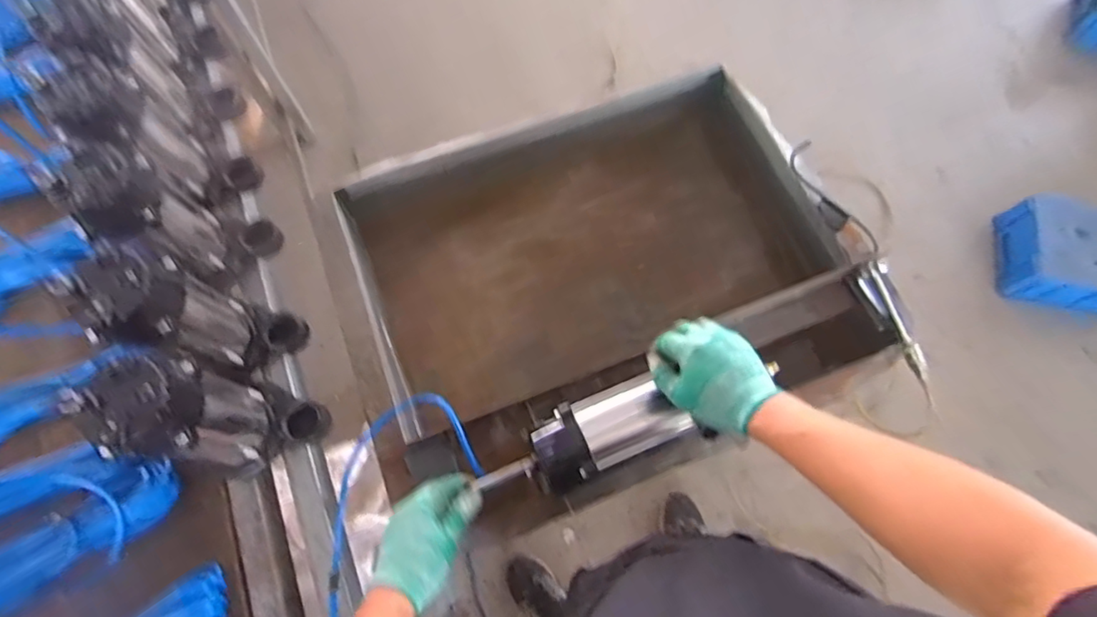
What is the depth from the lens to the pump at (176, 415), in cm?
62.6
